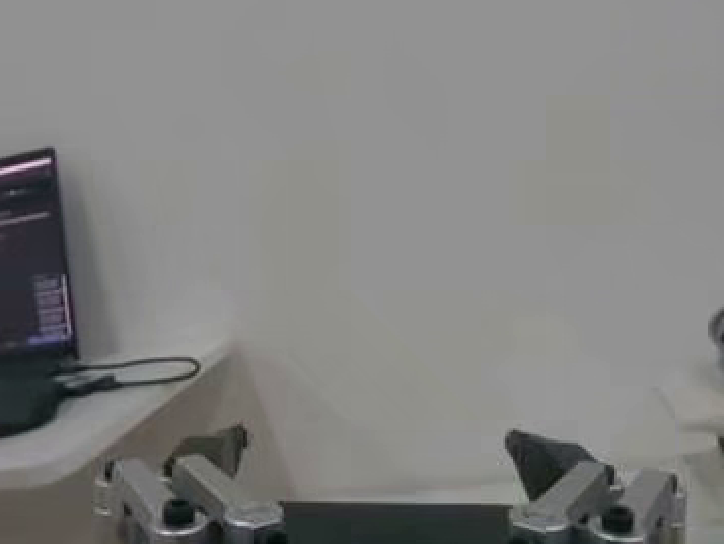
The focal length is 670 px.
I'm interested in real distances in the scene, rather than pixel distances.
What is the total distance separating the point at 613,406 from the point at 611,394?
0.044 feet

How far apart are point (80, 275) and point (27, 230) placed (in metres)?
0.08

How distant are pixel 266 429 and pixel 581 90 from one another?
512mm

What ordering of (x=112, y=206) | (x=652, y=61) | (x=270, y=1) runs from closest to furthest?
(x=652, y=61)
(x=270, y=1)
(x=112, y=206)

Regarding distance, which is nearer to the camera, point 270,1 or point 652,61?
point 652,61

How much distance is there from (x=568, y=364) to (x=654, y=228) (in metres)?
0.17

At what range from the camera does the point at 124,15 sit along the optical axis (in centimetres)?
78.6

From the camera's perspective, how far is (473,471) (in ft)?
2.44

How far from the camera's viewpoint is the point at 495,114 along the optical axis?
713mm

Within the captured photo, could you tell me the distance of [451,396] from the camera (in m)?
0.74

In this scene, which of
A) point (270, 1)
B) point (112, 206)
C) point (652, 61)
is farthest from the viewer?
point (112, 206)

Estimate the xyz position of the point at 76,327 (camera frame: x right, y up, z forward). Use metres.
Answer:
(-0.336, -0.066, 0.777)

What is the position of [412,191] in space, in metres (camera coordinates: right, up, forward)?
(0.055, 0.087, 0.735)

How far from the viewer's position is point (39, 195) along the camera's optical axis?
0.80 metres

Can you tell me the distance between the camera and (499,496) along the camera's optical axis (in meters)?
0.71

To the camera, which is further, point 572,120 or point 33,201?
point 33,201

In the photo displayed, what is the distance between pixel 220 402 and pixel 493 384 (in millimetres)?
322

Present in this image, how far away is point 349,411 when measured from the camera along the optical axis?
76.6 centimetres

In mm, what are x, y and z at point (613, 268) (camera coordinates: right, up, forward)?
(262, 3, 702)

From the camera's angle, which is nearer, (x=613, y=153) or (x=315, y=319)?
(x=613, y=153)

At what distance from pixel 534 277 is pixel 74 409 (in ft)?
1.55

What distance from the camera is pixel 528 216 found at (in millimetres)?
714

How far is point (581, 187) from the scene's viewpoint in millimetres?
702
